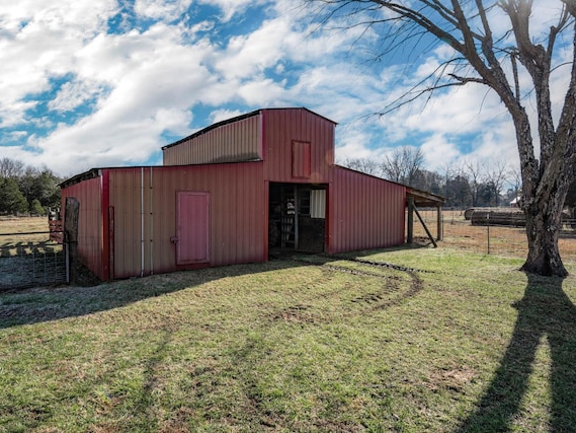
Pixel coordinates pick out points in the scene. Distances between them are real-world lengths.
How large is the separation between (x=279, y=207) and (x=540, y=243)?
8.26 meters

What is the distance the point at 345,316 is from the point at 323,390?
207 cm

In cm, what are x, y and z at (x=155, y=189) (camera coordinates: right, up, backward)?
(-299, 62, -779)

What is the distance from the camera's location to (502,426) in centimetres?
260

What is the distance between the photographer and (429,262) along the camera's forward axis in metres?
9.69

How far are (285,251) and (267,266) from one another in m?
3.13

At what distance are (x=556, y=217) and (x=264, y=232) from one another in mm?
6943

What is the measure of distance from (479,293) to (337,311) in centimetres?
292

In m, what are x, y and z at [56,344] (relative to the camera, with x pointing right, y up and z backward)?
(-2.62, -1.44, -3.88)

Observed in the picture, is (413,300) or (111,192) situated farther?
(111,192)

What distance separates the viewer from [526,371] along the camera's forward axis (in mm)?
3420

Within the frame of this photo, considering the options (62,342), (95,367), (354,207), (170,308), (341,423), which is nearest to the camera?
(341,423)

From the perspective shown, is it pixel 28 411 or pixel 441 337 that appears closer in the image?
pixel 28 411

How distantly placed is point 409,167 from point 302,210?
51179 mm

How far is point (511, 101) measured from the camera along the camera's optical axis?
827 cm

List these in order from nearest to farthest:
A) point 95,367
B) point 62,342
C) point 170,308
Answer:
point 95,367 → point 62,342 → point 170,308

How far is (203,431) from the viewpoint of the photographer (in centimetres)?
247

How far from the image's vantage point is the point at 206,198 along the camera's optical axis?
341 inches

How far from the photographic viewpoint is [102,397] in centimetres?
285

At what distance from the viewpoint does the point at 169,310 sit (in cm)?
523

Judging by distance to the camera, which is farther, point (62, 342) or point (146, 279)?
point (146, 279)

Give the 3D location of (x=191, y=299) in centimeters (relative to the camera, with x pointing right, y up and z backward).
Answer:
(-162, -140, -586)

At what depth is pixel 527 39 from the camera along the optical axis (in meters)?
8.10
